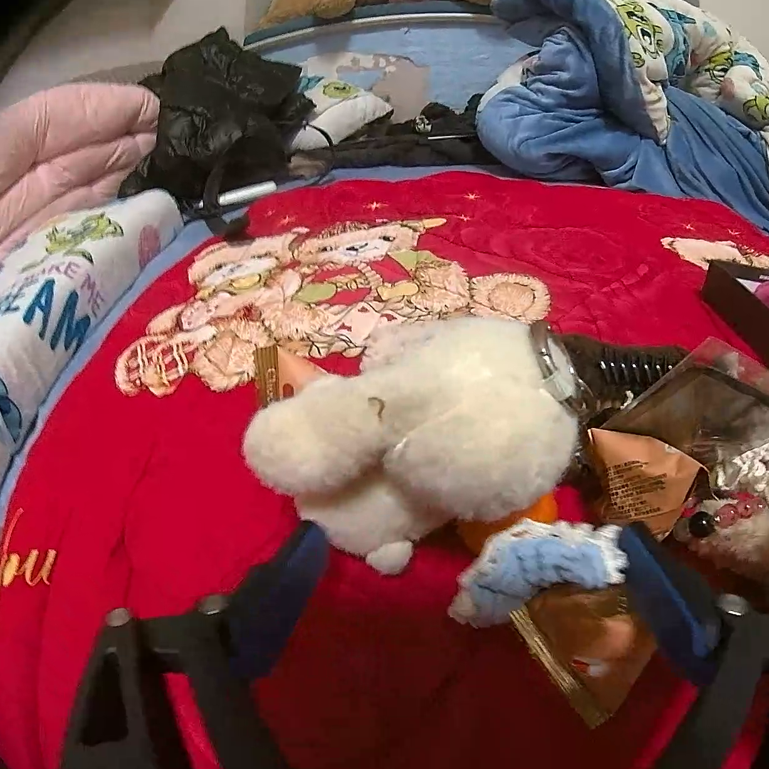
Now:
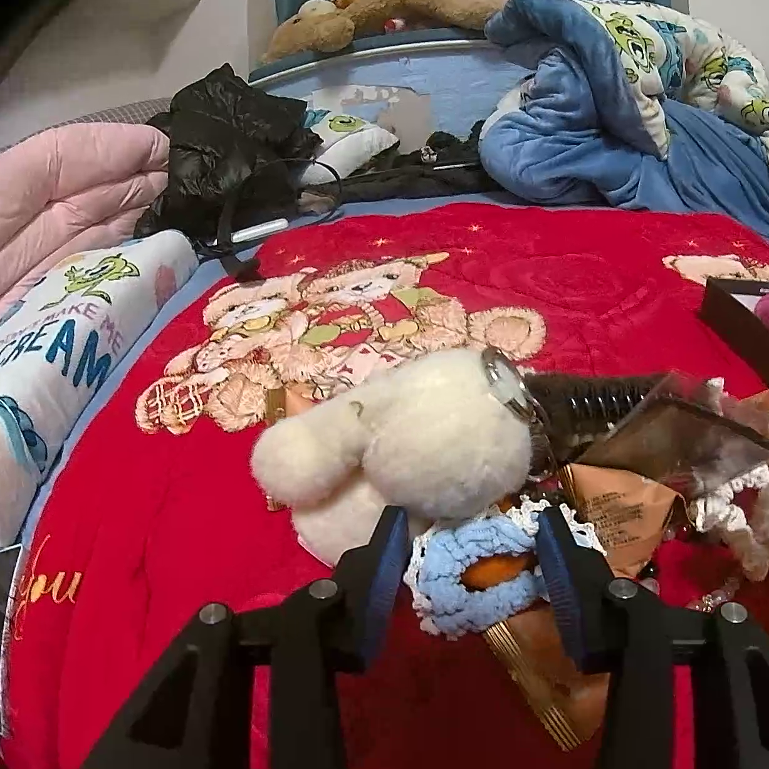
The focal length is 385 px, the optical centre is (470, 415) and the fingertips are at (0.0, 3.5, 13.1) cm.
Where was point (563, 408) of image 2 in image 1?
[593, 372]
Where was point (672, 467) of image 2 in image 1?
[694, 436]
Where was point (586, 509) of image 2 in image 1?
[607, 477]
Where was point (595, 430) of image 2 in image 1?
[615, 396]
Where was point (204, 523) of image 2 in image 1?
[190, 494]
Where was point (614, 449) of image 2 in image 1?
[639, 417]
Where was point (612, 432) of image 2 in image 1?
[638, 399]
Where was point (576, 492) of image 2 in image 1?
[596, 458]
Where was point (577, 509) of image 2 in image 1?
[598, 476]
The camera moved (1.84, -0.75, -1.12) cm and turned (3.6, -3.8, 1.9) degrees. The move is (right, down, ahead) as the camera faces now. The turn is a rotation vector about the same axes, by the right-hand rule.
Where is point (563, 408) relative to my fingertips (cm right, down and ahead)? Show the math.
Match in image 1: (593, 372)
Lens distortion: small
Without the rotation = (593, 372) rotated by (-3.6, 3.8, -1.9) degrees = (620, 391)
Parallax in x = 620 − 563 = 57 px
Pixels from centre = 620 − 470 = 150 px
Depth = (focal length × move right − pixels from centre × move ahead) / parallax = (385 × 1.84 − 150 × (-1.12)) / 57 = (708.4 − (-168)) / 57 = 876.4 / 57 = 15.4 cm
Right of the camera = (x − centre x) × depth / focal length = (563 − 470) × 15.4 / 385 = 3.7 cm
Down from the camera = (y − centre y) × depth / focal length = (408 − 415) × 15.4 / 385 = -0.3 cm
Offset = (right, down, depth) − fingertips = (3.7, -0.3, 15.4) − (0.0, 3.5, 13.1) = (3.7, -3.8, 2.3) cm
Would the fingertips close on that exact spot? no
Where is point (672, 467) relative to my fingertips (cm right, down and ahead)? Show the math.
Match in image 1: (694, 436)
Lens distortion: too large to triangulate
Depth by eye ≈ 13.7 cm
Right of the camera ≈ 8.0 cm
Down from the camera ≈ 2.1 cm
Offset = (right, down, depth) − fingertips = (8.0, 2.1, 13.7) − (0.0, 3.5, 13.1) = (8.0, -1.4, 0.6) cm
Would the fingertips close on that exact spot? no
